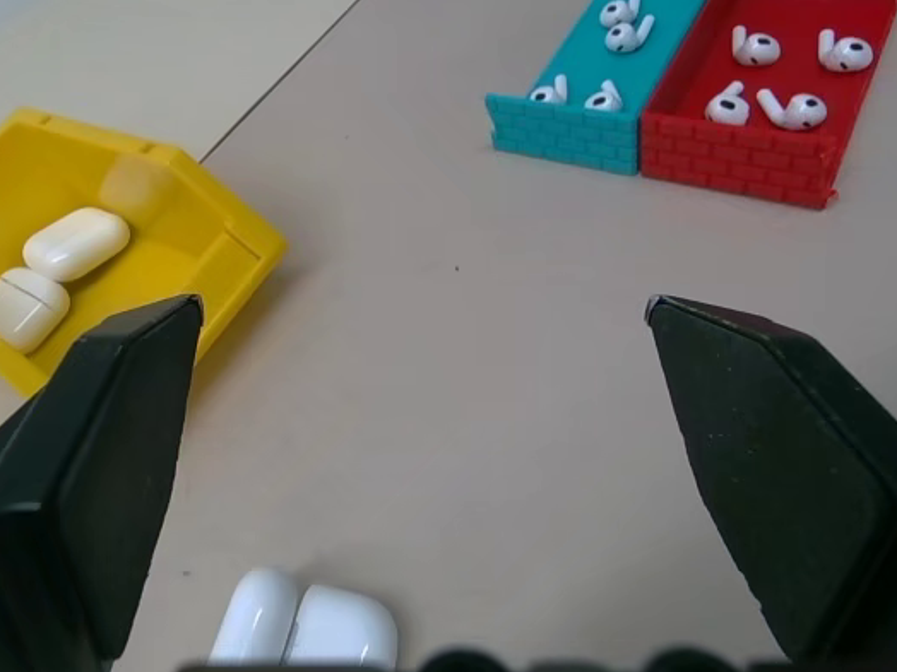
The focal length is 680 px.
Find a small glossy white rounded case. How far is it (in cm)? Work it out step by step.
Location: (89, 236)
Edge pixels: (34, 269), (121, 217)
Apparent size = sqrt((121 - 34)^2 + (269 - 217)^2) = 101 px
True size ≈ 5.0 cm
Distance = focal length * true size / apparent size = 680 * 5.0 / 101 = 33.7 cm
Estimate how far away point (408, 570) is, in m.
0.22
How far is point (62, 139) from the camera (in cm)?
32.0
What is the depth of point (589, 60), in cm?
35.1
